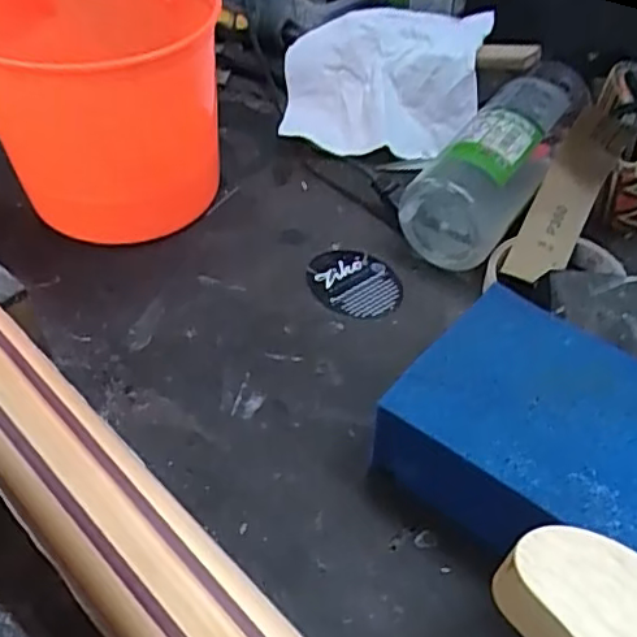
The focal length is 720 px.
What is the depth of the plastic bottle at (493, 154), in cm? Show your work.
Opposite edges: (582, 78), (416, 253)
Physical size ≈ 16.2 cm
Size in the image = √((582 − 416)² + (253 − 78)²) = 241 px
Distance from the camera = focal length × physical size ÷ size in the image = 720 × 16.2 ÷ 241 = 48.4 cm
